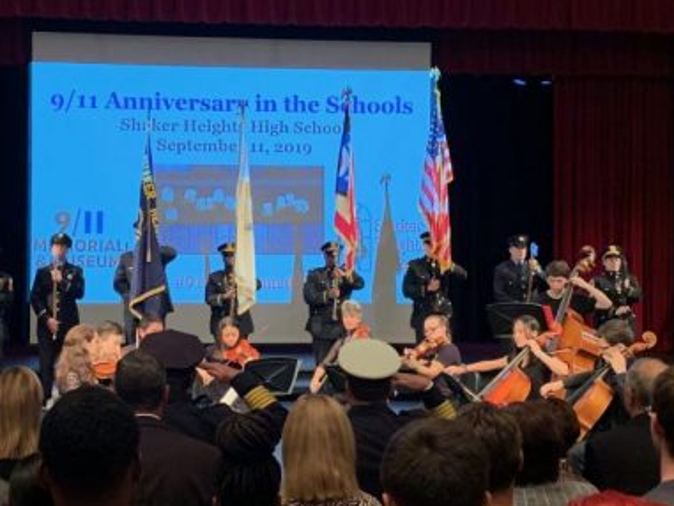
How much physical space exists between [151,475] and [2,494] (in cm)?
37

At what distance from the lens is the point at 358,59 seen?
521 inches

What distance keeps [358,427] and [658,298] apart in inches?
392

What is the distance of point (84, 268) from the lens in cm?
1244

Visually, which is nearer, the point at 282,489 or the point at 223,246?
the point at 282,489

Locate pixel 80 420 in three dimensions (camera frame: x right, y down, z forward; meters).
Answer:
(-0.43, 0.28, 2.24)

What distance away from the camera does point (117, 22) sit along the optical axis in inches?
512

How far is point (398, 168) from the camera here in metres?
13.0

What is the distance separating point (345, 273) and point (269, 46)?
2861 millimetres

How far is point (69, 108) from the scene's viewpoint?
12588mm

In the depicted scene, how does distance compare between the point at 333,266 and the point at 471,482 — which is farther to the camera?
the point at 333,266

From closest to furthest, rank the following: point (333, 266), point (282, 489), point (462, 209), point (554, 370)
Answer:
point (282, 489), point (554, 370), point (333, 266), point (462, 209)

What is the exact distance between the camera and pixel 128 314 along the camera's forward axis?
1126 cm

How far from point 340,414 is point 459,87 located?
1349cm

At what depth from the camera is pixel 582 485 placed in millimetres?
3500

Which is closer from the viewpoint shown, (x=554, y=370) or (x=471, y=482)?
(x=471, y=482)

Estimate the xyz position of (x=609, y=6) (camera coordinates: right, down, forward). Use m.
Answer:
(2.61, -2.37, 13.17)

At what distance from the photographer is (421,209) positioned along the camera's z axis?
39.6ft

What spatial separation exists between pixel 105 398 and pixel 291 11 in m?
10.7

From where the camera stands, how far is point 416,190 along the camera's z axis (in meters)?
13.1

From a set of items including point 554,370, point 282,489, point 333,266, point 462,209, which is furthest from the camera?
point 462,209

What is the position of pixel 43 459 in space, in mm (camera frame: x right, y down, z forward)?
(-495, 348, 2271)

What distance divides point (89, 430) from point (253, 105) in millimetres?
10790
